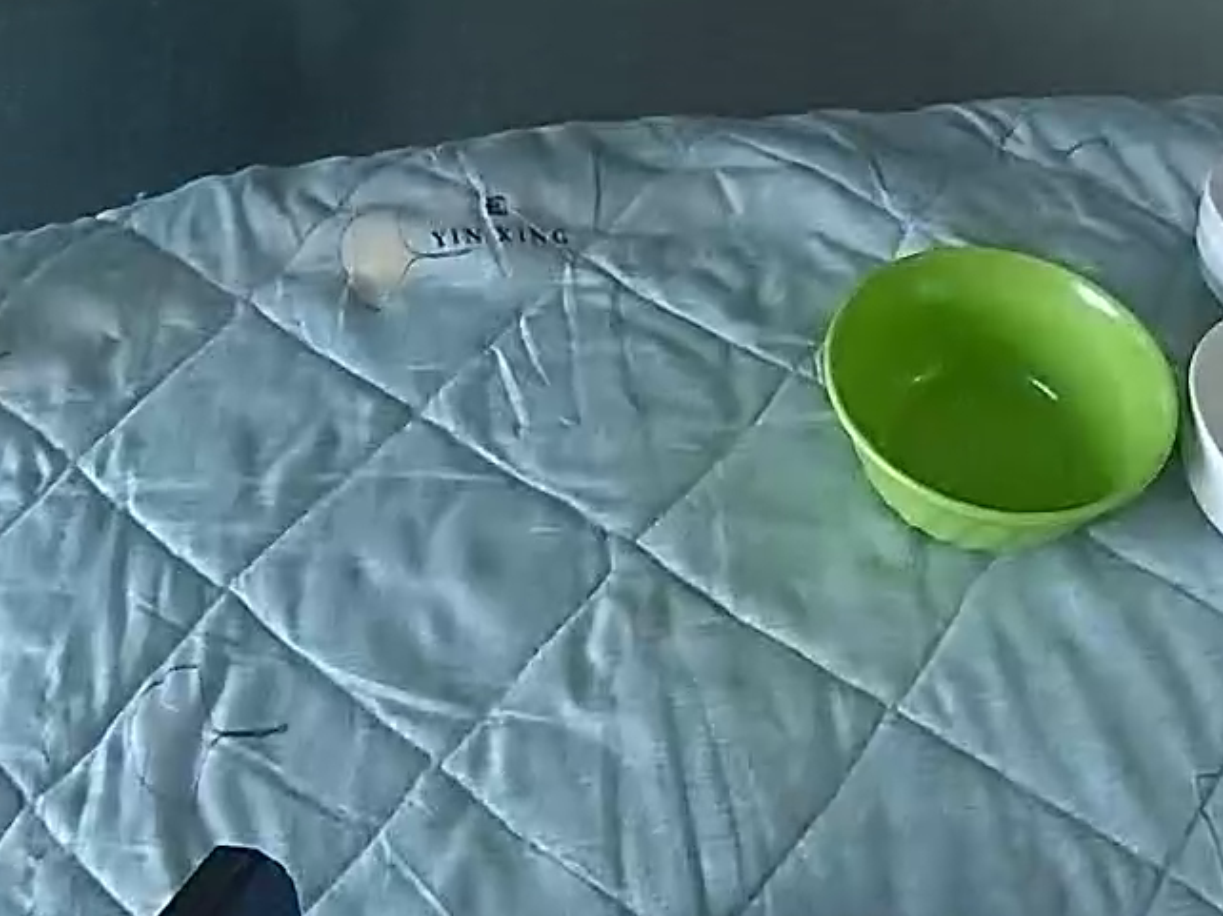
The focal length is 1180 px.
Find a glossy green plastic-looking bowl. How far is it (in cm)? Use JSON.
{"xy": [999, 397], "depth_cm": 44.2}
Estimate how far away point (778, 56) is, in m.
0.666
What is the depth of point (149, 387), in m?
0.436
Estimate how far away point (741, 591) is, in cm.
39.9
